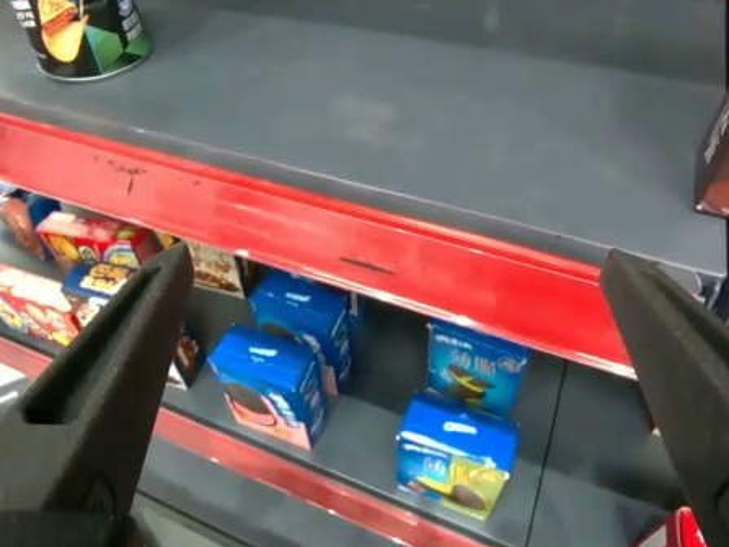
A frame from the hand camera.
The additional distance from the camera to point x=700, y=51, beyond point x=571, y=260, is 8.5 cm.
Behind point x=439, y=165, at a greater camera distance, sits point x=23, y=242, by 51.8 cm.
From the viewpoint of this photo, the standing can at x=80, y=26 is 29.4 cm away.
